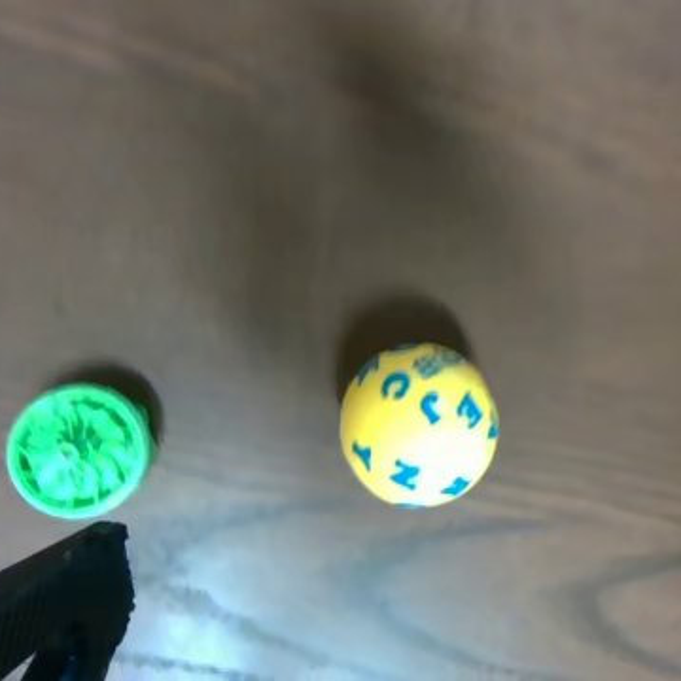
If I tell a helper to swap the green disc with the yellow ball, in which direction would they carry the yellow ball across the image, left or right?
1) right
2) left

2

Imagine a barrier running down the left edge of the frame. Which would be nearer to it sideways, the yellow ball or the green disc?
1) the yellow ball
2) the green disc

2

